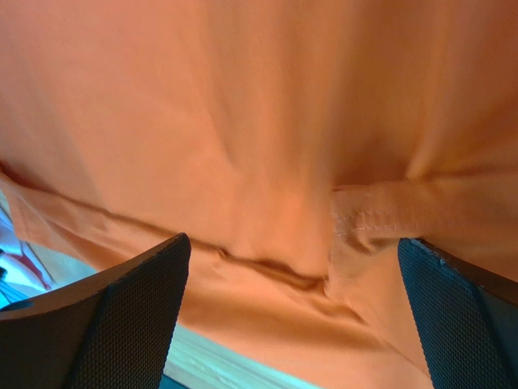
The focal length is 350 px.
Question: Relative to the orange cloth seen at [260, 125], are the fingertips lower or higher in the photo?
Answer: lower

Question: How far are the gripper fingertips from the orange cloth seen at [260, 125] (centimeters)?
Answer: 5.4cm

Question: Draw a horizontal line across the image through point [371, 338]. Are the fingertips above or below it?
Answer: above

